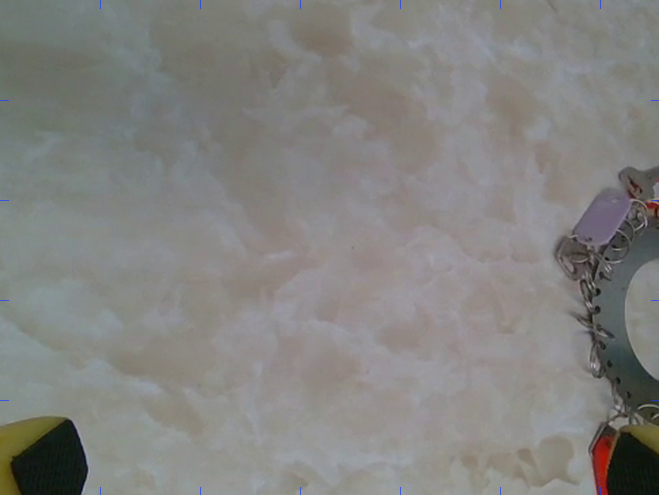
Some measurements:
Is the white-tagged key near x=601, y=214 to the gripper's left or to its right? right
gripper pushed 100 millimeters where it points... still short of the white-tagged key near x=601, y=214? yes
